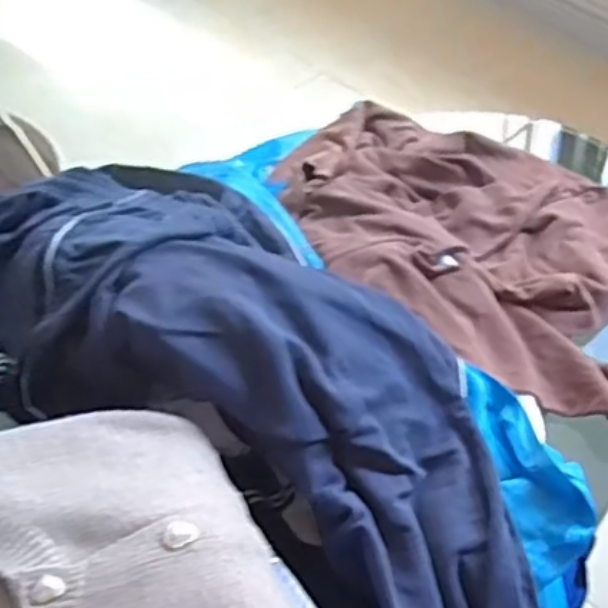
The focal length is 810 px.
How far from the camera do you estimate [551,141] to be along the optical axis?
3.383 ft

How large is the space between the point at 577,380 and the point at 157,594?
0.409m

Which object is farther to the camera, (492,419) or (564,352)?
(564,352)

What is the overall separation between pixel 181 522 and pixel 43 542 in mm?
78

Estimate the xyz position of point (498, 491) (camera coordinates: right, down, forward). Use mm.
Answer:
(137, 131, 551)

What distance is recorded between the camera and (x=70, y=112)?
178.1 centimetres

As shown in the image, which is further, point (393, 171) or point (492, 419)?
point (393, 171)

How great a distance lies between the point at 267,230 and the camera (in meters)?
0.742

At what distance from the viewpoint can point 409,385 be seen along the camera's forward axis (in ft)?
1.972

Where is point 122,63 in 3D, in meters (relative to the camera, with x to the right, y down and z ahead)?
(-0.345, -0.464, 1.871)

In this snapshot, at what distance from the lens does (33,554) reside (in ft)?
1.520

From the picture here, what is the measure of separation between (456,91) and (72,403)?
4.195ft

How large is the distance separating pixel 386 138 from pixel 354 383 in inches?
16.68

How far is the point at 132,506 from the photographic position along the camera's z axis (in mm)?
477

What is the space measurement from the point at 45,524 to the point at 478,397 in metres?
0.317

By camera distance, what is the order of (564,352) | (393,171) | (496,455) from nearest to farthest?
1. (496,455)
2. (564,352)
3. (393,171)

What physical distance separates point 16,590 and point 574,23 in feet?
5.885

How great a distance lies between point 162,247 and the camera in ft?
1.980

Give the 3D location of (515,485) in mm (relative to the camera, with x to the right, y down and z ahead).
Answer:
(155, 132, 573)

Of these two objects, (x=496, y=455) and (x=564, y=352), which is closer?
(x=496, y=455)

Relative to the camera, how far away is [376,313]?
61.3 cm

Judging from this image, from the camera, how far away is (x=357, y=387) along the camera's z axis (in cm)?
57.9

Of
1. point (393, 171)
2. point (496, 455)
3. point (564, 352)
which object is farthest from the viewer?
point (393, 171)
